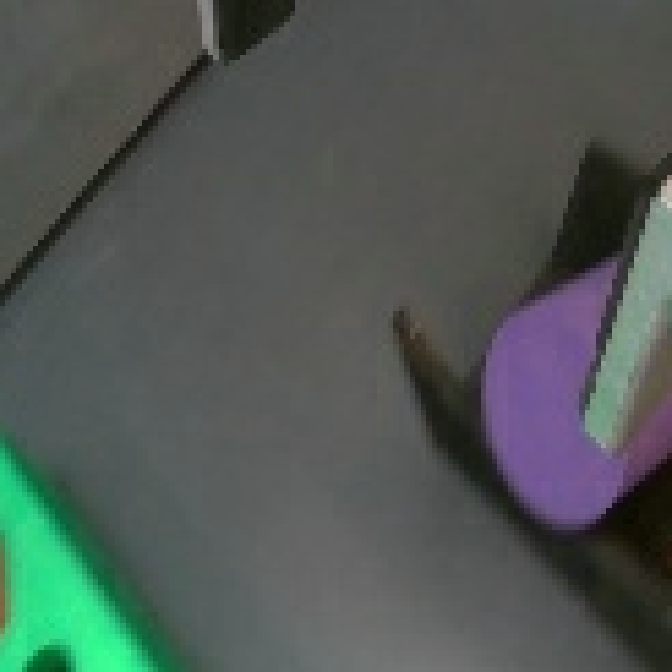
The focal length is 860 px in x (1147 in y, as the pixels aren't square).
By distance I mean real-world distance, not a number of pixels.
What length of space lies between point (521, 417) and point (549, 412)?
1.1cm

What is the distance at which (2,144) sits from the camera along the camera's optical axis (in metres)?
0.428

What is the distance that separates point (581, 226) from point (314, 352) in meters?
0.120

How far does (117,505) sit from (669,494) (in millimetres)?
228

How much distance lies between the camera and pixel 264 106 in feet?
1.442

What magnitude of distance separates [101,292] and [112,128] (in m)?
0.067

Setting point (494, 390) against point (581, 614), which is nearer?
point (494, 390)

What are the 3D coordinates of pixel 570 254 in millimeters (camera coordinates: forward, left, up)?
(348, -96, 25)

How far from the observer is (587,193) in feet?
1.105

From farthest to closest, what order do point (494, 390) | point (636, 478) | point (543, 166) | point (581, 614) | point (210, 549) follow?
point (543, 166) → point (210, 549) → point (581, 614) → point (494, 390) → point (636, 478)

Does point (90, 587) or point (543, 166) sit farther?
point (543, 166)

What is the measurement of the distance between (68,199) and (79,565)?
17.6 centimetres

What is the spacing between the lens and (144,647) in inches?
12.02

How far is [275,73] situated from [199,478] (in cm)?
16.8

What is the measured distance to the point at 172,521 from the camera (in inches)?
14.42

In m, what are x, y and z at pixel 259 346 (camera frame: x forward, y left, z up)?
(0.387, 0.034, -0.004)

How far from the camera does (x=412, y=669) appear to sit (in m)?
0.315

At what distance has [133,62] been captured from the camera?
444mm

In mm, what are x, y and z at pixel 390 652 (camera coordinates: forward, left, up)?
(320, -21, -90)

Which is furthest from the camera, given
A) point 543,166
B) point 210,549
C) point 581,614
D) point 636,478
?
point 543,166

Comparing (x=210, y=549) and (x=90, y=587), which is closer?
(x=90, y=587)

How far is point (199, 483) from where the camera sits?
1.211 feet

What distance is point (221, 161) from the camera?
434 mm
